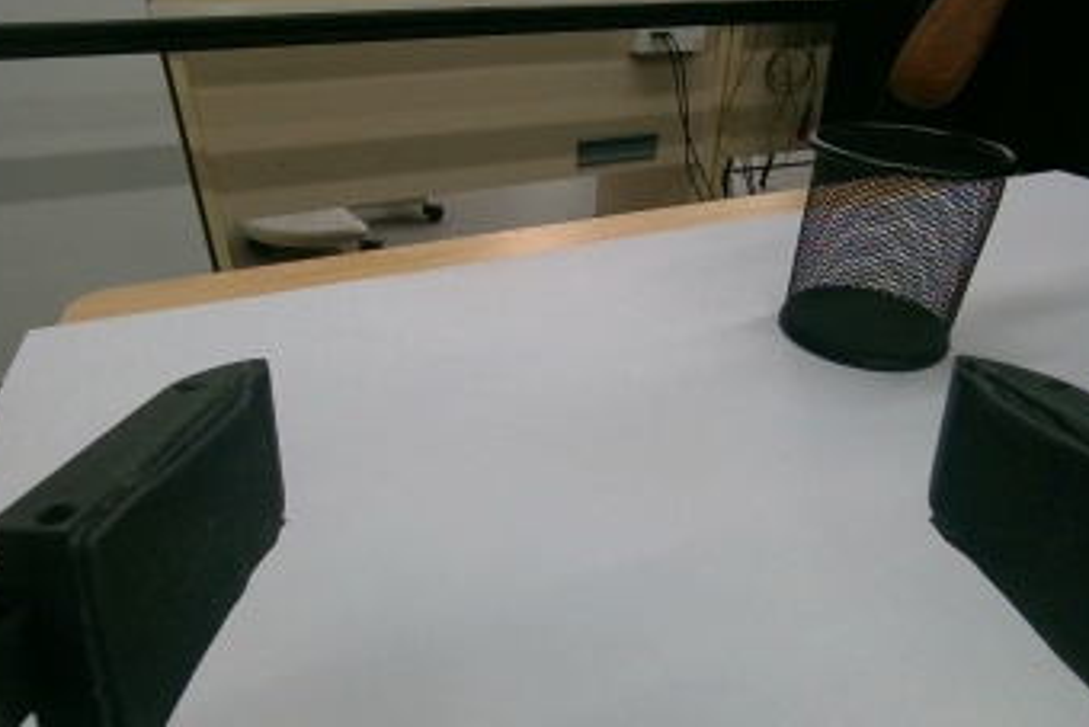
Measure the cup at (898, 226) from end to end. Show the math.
Physical size: about 12.2 cm
Opposite edges: (874, 367), (916, 130)
Apparent size = sqrt((916 - 874)^2 + (367 - 130)^2) = 241 px
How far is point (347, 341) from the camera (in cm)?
35.6
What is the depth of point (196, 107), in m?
1.242
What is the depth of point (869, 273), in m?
0.315
